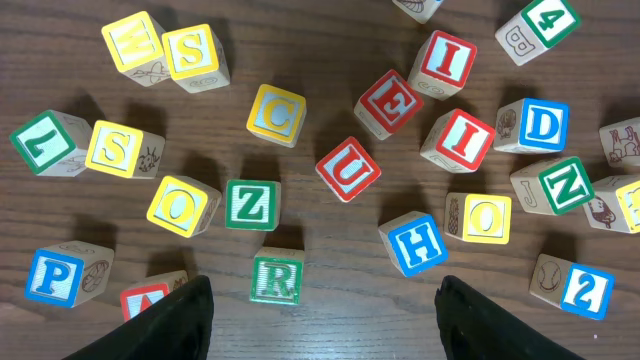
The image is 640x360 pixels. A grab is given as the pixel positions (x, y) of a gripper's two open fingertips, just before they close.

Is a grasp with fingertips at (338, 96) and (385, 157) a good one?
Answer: No

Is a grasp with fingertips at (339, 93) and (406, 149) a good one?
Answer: Yes

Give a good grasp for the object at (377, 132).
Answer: [[361, 83], [406, 136]]

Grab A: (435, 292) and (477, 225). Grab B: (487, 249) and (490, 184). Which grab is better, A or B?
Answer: B

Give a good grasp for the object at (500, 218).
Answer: [[453, 252], [491, 182]]

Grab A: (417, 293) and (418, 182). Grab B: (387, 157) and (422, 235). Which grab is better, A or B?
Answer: A

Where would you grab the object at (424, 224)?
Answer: [[404, 283], [405, 195]]

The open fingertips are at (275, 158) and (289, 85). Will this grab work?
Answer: Yes

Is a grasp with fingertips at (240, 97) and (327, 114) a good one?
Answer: Yes

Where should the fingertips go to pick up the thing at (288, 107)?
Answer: [[243, 108], [317, 133]]

